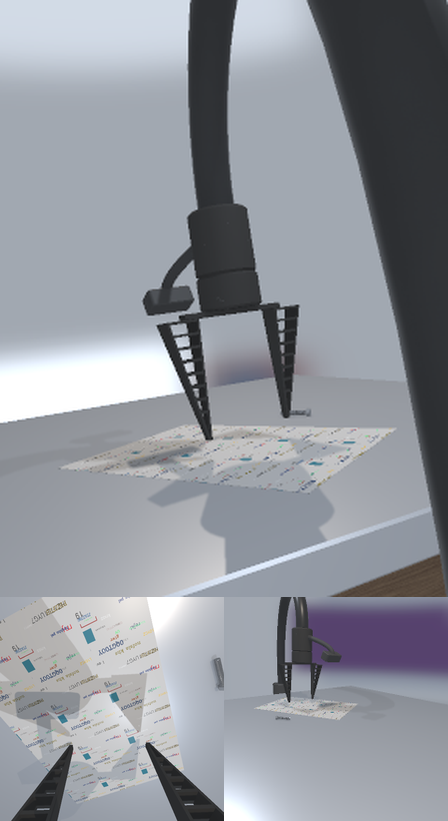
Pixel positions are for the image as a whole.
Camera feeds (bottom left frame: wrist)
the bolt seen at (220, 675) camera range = 0.167 metres
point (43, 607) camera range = 0.121 metres
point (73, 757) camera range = 0.202 metres
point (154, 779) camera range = 0.245 metres
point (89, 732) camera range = 0.186 metres
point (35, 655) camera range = 0.137 metres
